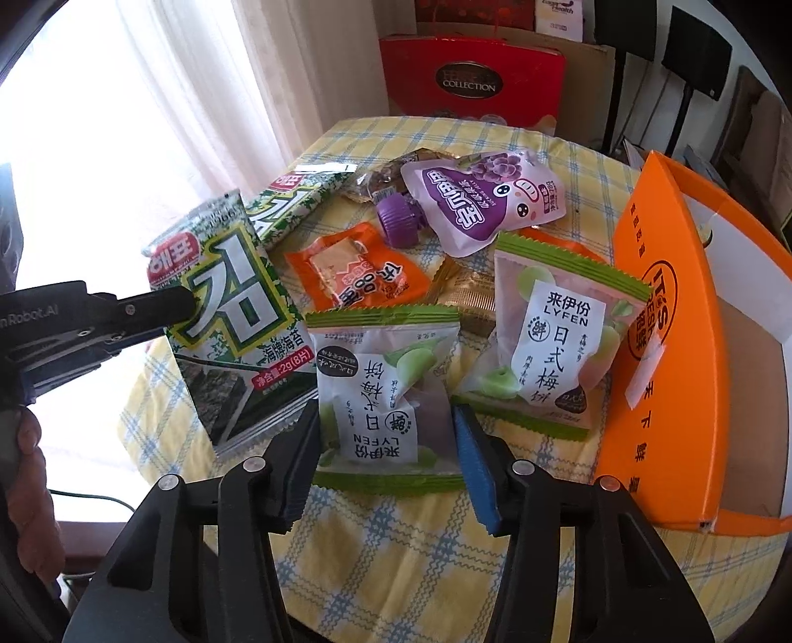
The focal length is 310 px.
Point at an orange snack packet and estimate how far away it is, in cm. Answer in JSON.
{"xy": [356, 272], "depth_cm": 16.1}
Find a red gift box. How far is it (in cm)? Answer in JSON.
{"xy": [470, 78], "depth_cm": 37.5}
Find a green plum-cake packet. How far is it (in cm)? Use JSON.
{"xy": [384, 391], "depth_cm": 11.2}
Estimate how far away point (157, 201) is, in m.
0.275
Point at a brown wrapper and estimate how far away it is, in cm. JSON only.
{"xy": [386, 174], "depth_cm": 18.7}
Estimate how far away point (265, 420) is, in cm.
13.5
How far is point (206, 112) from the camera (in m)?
0.221
